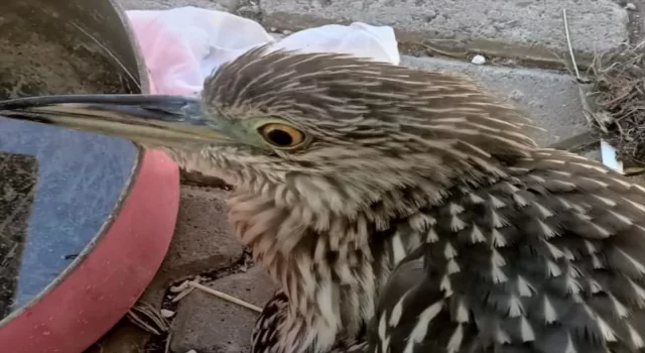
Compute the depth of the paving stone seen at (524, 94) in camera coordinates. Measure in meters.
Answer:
0.873 m
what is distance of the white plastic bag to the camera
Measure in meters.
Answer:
0.882 m
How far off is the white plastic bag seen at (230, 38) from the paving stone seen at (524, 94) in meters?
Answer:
0.180 m
